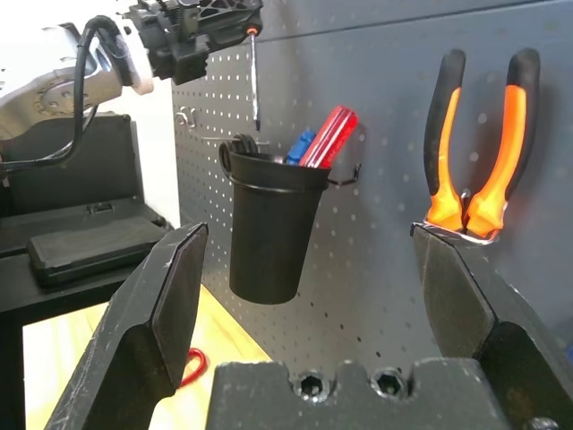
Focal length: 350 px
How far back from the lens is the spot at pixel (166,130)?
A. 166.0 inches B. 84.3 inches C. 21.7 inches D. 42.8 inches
D
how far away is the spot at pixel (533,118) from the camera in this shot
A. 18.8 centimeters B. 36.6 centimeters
A
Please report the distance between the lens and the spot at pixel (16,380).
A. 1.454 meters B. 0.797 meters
B
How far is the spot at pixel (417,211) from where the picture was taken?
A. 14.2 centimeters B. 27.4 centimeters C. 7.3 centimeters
B
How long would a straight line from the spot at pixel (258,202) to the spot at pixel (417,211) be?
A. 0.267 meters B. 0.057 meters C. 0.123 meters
C
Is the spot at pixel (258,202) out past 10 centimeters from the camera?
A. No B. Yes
B
